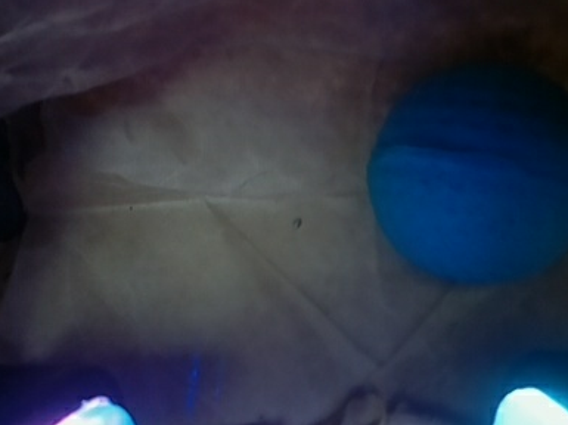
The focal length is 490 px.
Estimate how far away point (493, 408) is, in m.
0.093
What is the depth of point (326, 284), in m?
0.102
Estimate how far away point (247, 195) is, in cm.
10.6
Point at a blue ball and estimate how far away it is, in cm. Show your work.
Pixel: (483, 173)
Endpoints: (440, 278), (526, 71)
Span in pixels = sqrt((526 - 440)**2 + (278 - 71)**2) = 224 px
Actual span ~ 3.9 cm
Distance from the camera = focal length * actual span / span in pixels = 490 * 3.9 / 224 = 8.5 cm
